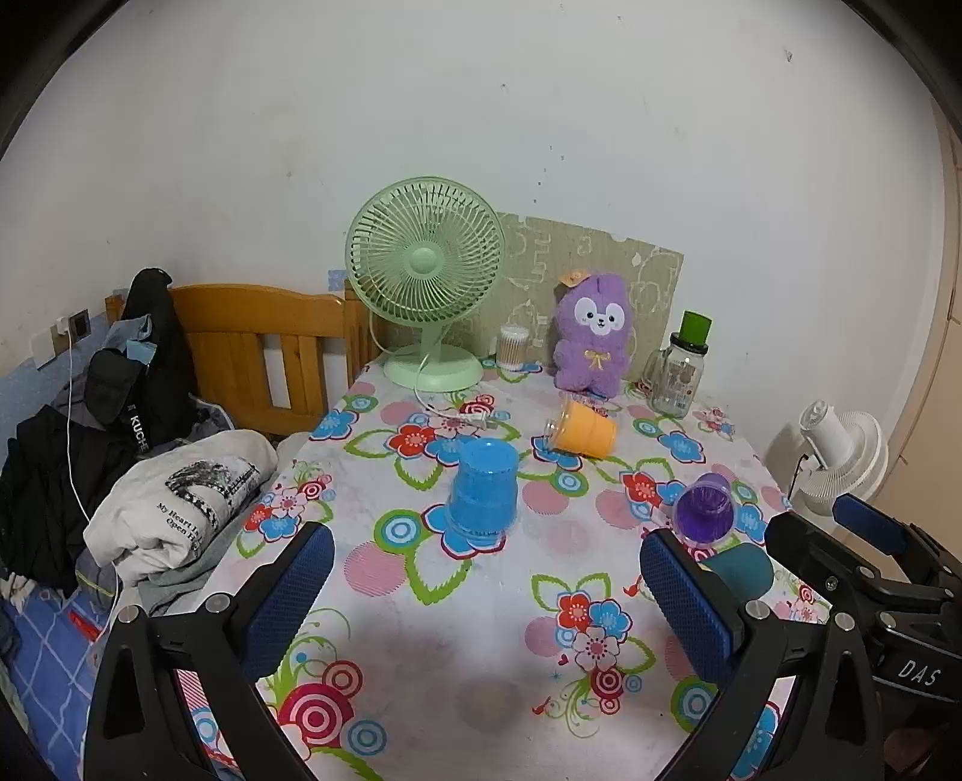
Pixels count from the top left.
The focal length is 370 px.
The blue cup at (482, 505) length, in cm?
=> around 10.1 cm
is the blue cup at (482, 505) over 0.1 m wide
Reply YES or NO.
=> NO.
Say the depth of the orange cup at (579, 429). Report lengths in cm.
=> That's 44.6 cm.
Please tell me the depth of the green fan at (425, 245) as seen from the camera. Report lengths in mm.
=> I'd say 432 mm.
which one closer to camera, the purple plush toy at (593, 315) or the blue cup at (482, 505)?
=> That would be the blue cup.
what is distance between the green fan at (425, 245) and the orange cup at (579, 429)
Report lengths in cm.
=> Somewhere around 30.3 cm.
